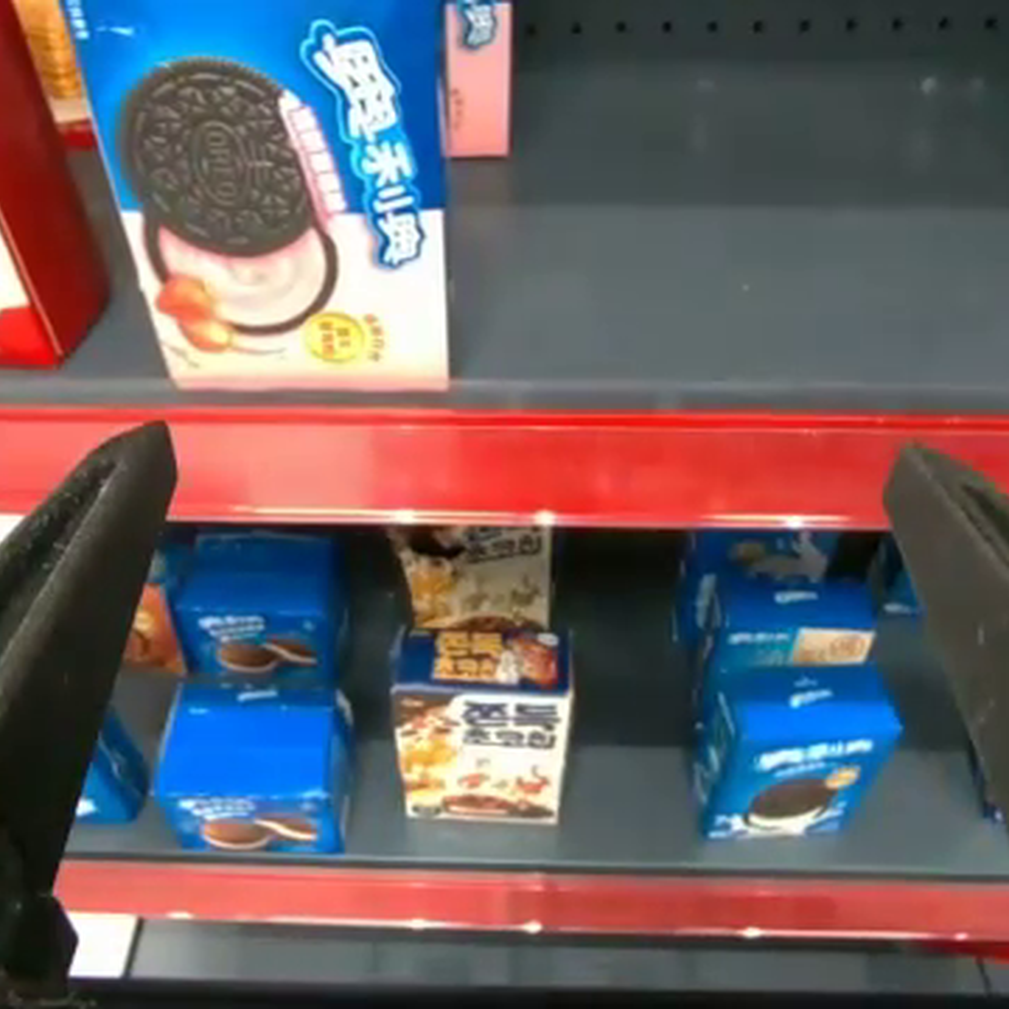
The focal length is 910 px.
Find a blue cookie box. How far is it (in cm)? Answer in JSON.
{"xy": [262, 592], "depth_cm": 63.0}
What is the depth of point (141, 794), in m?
0.614
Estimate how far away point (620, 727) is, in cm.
66.5
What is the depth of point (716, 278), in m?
0.288
